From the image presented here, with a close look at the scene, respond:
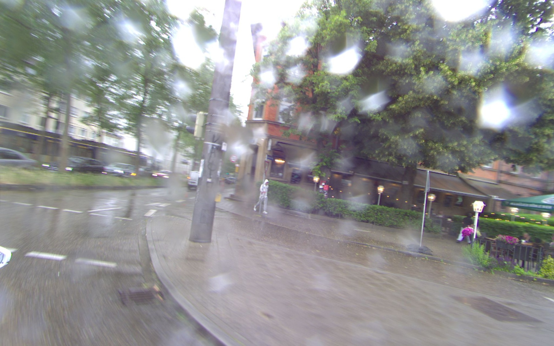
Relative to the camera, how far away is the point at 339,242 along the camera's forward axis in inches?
428

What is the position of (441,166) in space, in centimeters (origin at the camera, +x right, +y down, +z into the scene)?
(705, -61, 1228)

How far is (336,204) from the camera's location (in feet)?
50.1

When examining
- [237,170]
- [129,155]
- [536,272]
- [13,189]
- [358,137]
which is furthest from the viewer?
[129,155]

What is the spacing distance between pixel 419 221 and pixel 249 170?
11588 millimetres

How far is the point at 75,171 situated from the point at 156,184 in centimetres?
766

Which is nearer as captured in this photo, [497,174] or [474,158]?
[474,158]

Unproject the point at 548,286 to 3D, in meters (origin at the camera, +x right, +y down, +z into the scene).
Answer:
(8.72, 3.28, 9.19)

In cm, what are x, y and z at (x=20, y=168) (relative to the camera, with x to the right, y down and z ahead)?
(-1208, -54, 1333)

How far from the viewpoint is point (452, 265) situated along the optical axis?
32.0 feet

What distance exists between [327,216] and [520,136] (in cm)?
926

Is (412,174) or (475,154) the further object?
(412,174)

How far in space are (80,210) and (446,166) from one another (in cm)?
1367

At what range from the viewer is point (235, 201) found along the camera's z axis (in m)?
19.3

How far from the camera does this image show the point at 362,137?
15872 millimetres

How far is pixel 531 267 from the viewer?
36.0 feet

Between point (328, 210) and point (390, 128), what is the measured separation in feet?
16.7

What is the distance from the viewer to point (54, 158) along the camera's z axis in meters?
25.1

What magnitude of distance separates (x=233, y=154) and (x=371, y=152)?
413 inches

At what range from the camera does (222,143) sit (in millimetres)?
6582

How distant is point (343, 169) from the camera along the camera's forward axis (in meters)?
18.4

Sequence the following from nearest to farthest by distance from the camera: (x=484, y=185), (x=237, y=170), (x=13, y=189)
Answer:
(x=13, y=189) < (x=237, y=170) < (x=484, y=185)
